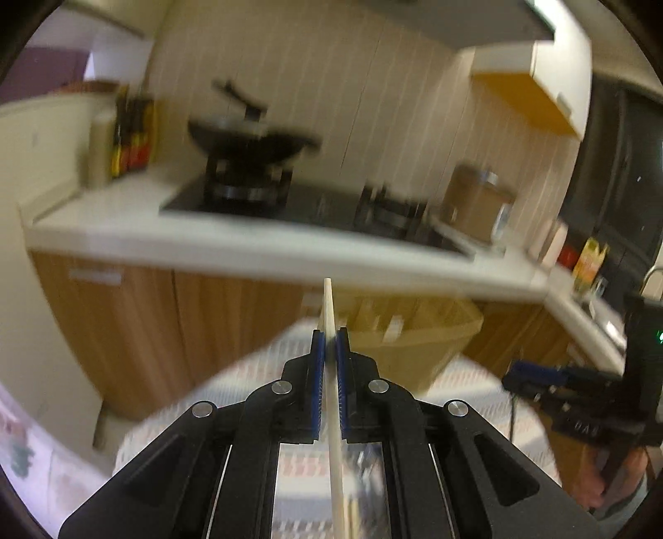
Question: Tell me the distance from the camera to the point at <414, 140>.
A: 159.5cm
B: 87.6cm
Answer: B

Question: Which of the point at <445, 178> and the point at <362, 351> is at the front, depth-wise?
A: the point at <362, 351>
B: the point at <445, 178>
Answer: A

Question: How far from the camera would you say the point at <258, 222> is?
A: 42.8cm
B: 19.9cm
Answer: A

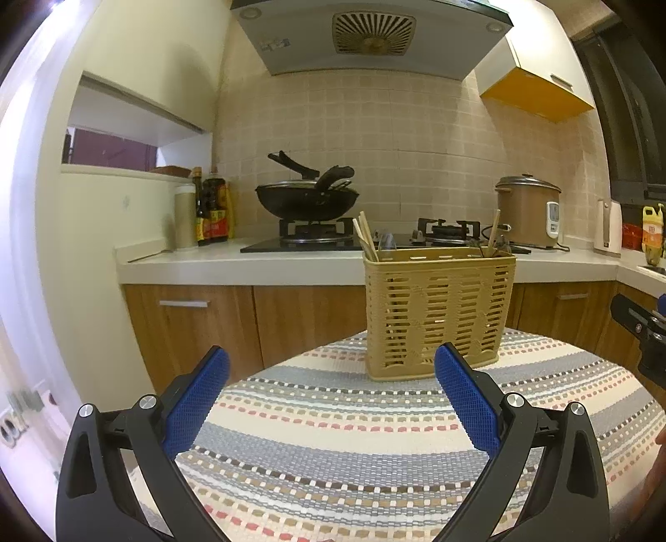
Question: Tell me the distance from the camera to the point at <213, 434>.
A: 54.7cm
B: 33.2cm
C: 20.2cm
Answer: C

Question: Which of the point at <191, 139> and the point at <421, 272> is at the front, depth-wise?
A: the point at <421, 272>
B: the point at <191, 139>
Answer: A

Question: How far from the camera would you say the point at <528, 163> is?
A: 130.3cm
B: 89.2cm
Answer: B

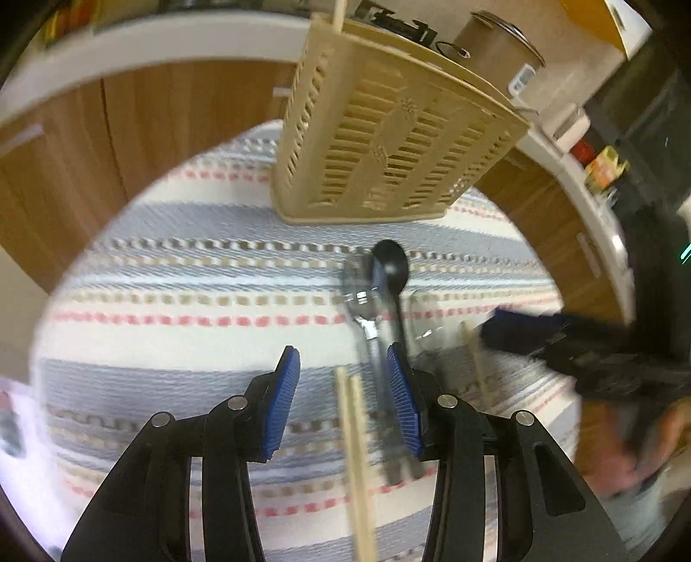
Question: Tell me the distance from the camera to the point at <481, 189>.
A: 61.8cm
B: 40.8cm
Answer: A

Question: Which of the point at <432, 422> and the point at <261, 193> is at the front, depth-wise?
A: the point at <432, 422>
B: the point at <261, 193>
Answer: A

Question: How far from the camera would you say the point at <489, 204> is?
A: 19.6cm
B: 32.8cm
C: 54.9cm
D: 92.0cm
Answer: B

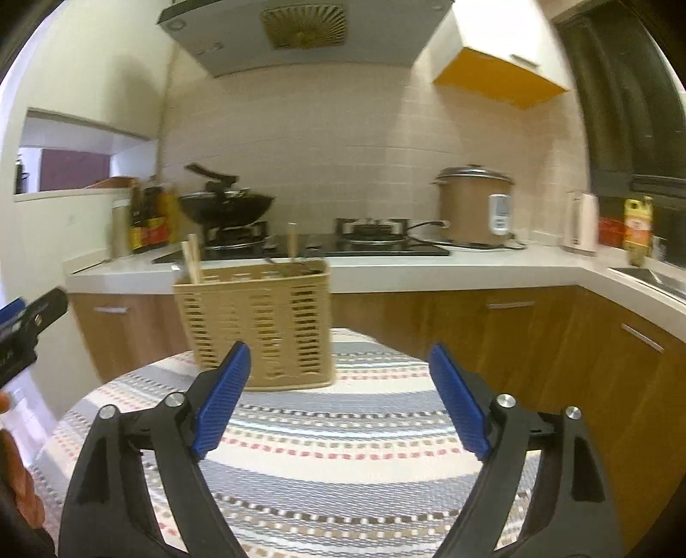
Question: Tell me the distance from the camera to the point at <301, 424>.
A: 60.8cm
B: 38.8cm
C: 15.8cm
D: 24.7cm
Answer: D

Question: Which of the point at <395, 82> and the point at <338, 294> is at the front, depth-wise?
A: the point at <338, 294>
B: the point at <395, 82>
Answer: A

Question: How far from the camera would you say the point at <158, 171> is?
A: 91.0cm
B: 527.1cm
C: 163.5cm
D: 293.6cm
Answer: A

